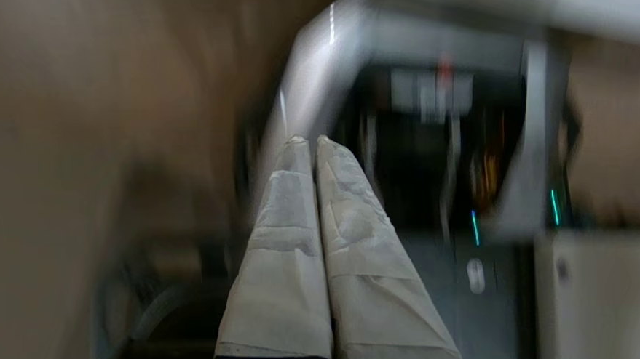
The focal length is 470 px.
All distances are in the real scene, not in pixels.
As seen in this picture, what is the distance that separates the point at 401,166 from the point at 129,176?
0.591 metres

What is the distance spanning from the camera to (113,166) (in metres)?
0.992

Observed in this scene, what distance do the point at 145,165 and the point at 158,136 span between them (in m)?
0.076

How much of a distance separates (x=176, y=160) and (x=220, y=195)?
5.35 inches

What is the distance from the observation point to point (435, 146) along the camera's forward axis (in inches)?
33.67

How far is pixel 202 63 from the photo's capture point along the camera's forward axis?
36.71 inches

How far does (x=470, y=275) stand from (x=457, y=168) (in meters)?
0.204

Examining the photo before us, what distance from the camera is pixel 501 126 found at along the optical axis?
821mm

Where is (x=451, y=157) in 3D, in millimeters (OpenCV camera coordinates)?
(230, -39, 864)

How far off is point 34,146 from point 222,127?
0.397 m

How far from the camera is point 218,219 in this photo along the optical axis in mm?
1117

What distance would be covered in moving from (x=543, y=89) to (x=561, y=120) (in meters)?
0.078

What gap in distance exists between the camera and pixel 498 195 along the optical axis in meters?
0.871

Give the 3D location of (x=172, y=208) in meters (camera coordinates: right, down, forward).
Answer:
(-0.344, 0.069, 1.076)

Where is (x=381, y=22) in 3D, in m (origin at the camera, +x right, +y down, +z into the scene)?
(0.086, -0.225, 0.685)

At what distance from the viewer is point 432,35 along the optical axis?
0.710m

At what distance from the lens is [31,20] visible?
0.841 metres

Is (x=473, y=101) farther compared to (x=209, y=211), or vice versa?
(x=209, y=211)

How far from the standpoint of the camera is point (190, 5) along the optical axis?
0.876 meters
